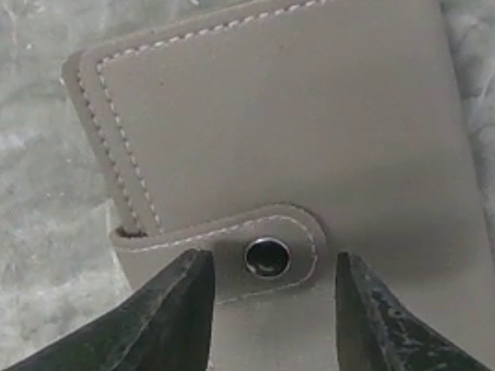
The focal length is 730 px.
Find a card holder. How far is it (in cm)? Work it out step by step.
Position in the image: (280, 130)
Endpoints: (122, 261), (471, 161)
Size in the image = √((471 − 122)² + (261 − 161)²) = 363 px
True size ≈ 8.5 cm
Depth = focal length × true size / size in the image = 730 × 8.5 / 363 = 17.1 cm
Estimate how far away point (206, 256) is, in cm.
14.9
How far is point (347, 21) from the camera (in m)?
0.15
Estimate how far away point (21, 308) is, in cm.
18.6
